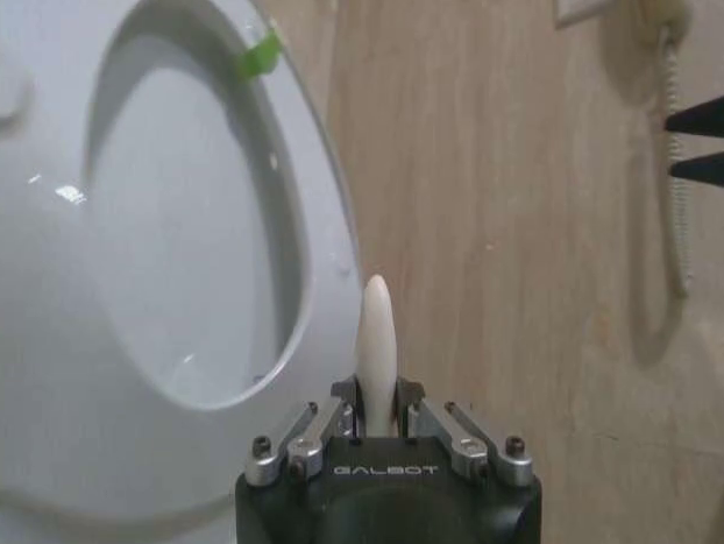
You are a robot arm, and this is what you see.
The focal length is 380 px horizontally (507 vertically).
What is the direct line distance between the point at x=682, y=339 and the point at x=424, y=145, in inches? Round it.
20 in

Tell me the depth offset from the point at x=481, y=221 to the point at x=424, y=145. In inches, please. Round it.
4 in

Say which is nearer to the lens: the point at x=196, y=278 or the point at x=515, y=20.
the point at x=196, y=278

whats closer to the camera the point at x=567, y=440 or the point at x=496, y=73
the point at x=567, y=440

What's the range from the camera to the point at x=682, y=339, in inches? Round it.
20 in

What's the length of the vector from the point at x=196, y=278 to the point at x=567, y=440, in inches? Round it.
21 in

